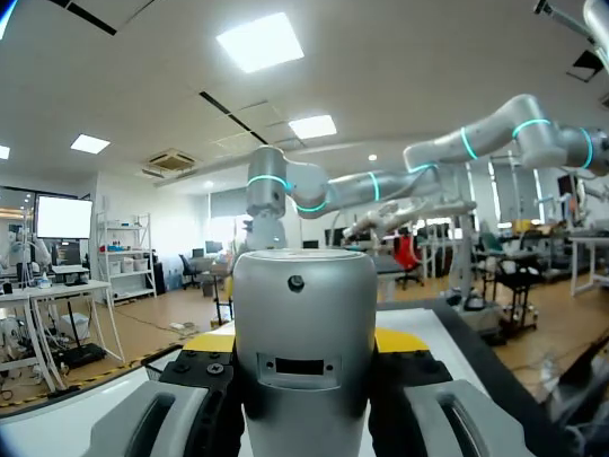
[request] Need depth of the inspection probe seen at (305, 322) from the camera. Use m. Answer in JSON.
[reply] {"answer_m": 0.067}
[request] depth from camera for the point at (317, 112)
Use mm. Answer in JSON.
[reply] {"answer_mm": 2912}
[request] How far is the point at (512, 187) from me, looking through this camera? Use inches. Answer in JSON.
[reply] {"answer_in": 131.4}
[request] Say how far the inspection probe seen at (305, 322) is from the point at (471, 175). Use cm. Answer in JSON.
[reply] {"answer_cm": 571.5}
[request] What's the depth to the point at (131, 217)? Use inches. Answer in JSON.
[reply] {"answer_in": 160.0}
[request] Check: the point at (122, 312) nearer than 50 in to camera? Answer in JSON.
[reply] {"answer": false}
